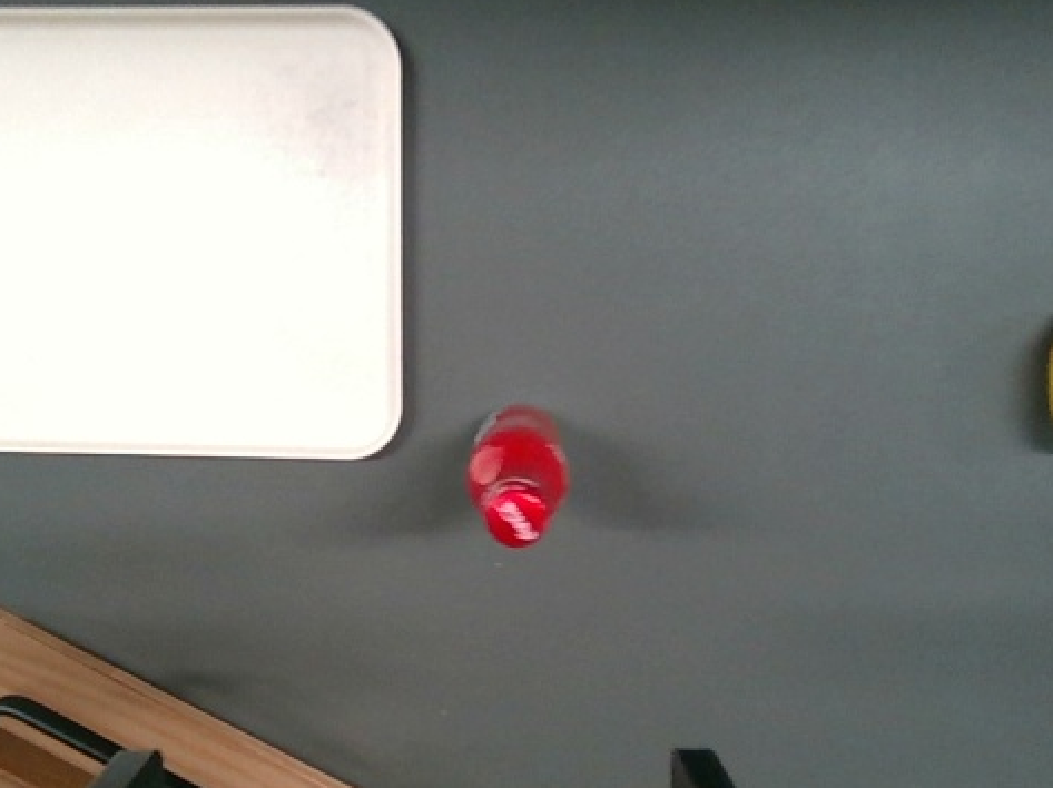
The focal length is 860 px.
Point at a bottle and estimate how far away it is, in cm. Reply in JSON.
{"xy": [519, 477], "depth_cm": 38.9}
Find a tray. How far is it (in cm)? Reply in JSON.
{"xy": [99, 228], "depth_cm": 52.6}
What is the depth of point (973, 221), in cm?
51.0
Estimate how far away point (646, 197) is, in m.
0.513
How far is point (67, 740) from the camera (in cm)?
45.7
